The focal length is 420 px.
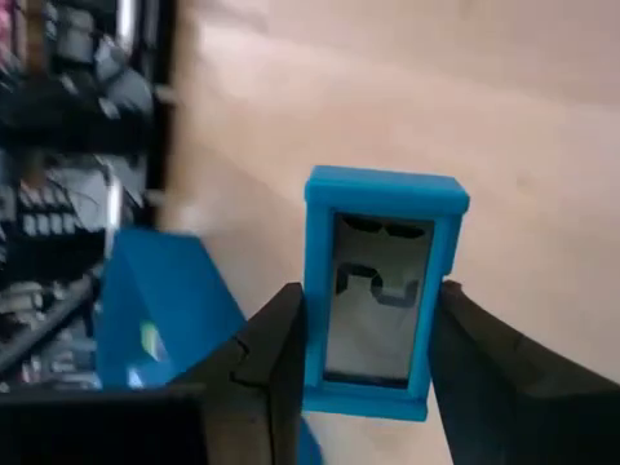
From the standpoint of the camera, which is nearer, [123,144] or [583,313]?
[583,313]

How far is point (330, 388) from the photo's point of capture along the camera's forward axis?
4.18 inches

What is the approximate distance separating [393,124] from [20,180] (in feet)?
1.131

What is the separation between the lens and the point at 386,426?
0.721 feet

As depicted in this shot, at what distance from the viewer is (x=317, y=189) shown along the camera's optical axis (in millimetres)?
89

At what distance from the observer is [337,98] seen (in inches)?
9.26

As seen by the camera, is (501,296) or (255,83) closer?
(501,296)

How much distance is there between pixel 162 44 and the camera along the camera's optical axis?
41.2 cm

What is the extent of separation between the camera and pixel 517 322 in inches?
6.33

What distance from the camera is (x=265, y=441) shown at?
62mm

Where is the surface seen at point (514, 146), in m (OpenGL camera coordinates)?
(0.079, 0.033, -0.157)

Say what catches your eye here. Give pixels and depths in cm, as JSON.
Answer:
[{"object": "light blue block", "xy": [382, 293], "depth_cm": 9.8}]

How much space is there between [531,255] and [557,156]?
37 millimetres

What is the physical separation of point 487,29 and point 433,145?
0.050 m

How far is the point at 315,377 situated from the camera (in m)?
0.104

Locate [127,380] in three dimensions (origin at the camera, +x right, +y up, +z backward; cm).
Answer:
(-20.1, -16.3, -47.0)

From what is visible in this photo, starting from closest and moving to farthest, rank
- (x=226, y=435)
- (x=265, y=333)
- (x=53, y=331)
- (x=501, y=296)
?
(x=226, y=435), (x=265, y=333), (x=501, y=296), (x=53, y=331)

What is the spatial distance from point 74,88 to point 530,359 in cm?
43.6
